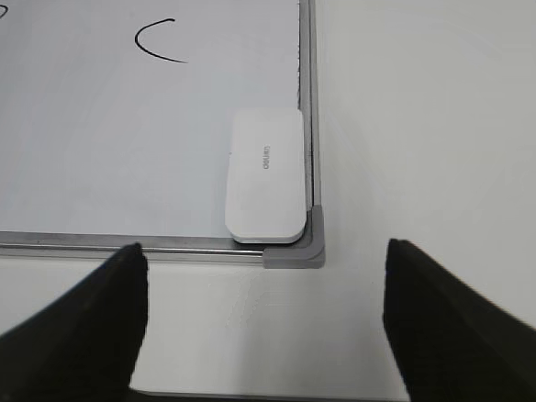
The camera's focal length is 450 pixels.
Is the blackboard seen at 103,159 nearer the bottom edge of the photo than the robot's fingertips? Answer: No.
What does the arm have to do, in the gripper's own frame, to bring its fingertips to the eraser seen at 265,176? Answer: The fingertips will meet the eraser seen at 265,176 after a gripper-frame move of 0.5 cm to the right, 7.7 cm down and 23.5 cm forward.
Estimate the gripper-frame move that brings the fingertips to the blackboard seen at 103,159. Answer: You'd move 14.0 cm to the left, 7.8 cm down and 28.0 cm forward.
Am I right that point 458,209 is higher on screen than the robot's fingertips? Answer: Yes.
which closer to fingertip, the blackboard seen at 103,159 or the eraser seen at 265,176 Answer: The nearer one: the eraser.
